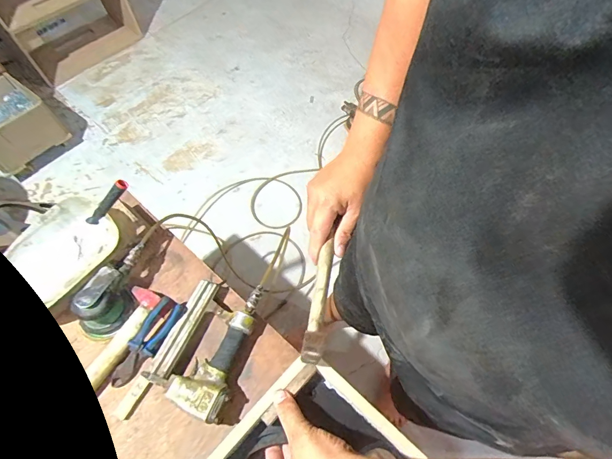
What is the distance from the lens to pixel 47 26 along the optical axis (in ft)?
5.776

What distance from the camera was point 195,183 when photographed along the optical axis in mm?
1506

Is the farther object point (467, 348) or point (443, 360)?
point (443, 360)

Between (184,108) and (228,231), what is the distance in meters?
0.682

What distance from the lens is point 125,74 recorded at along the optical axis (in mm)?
1812

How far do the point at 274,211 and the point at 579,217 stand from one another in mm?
1316

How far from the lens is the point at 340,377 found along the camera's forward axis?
0.440 m

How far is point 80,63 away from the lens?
5.774 feet

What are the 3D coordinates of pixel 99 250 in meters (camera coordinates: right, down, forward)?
(-0.388, 0.040, 0.722)

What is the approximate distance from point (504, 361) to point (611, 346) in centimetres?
5.5

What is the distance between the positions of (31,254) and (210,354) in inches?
16.12

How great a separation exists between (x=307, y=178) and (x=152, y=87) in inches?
35.75

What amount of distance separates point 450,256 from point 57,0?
2.120 meters

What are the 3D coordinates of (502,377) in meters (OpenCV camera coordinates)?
(0.108, 0.081, 0.193)

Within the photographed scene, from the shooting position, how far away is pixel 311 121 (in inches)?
64.94

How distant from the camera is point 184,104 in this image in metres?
1.711

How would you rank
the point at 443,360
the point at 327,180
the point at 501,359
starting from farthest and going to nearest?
the point at 327,180 > the point at 443,360 > the point at 501,359

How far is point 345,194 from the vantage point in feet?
1.445

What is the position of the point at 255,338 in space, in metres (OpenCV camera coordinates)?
(-0.100, 0.218, 0.745)

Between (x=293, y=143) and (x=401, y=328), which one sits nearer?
(x=401, y=328)

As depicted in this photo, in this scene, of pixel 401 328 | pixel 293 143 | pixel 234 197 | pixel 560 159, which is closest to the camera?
pixel 560 159

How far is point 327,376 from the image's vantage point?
0.446 m

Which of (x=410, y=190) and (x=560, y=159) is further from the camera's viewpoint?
(x=410, y=190)
